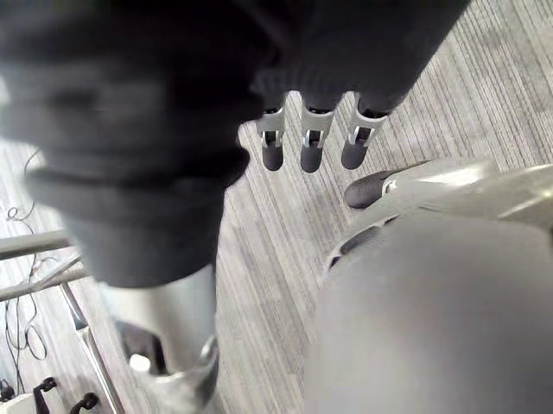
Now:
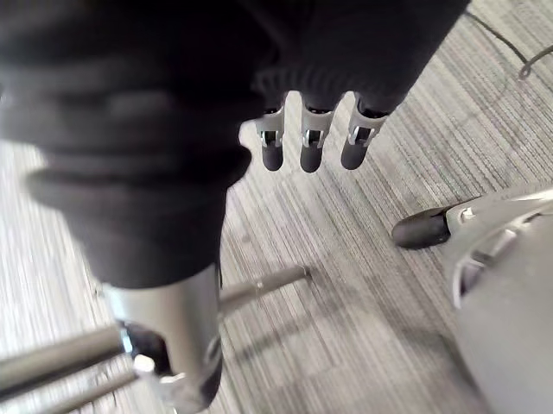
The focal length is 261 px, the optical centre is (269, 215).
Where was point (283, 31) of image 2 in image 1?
on the gripper
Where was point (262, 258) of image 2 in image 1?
hidden
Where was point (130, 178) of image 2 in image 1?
on the gripper
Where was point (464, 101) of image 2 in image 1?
hidden
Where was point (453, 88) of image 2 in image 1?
hidden
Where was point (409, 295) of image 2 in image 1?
[262, 246]
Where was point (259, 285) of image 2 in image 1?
hidden
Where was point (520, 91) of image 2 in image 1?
hidden
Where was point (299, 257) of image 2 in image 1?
hidden
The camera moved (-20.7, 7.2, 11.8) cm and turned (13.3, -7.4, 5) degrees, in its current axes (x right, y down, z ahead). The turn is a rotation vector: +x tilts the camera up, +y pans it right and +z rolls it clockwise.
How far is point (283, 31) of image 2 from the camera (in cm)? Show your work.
In image 1: it moves with the camera, so can't triangulate
Estimated depth ~ 5.3 cm
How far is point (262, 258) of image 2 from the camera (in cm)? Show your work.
In image 1: hidden, so can't triangulate
Estimated depth ~ 70.1 cm
